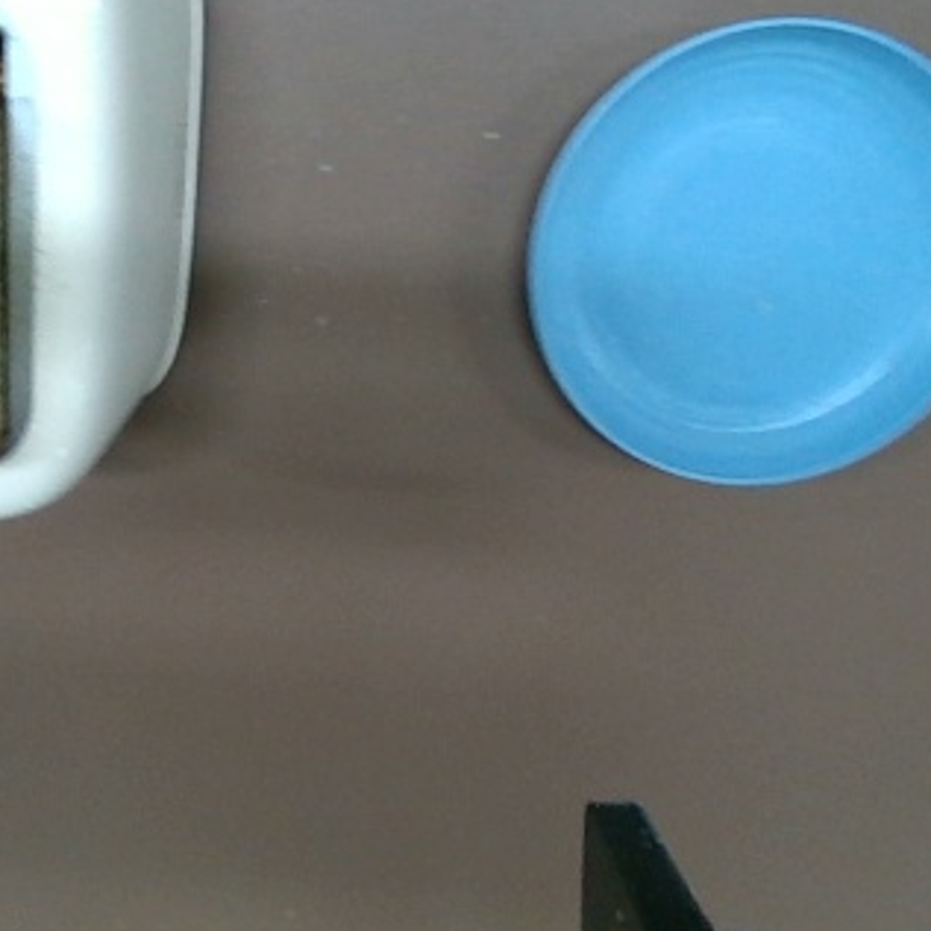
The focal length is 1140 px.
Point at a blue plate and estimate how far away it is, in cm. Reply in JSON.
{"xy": [773, 230], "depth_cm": 49.1}
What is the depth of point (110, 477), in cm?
54.6
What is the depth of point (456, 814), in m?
0.592
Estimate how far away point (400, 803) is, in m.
0.592
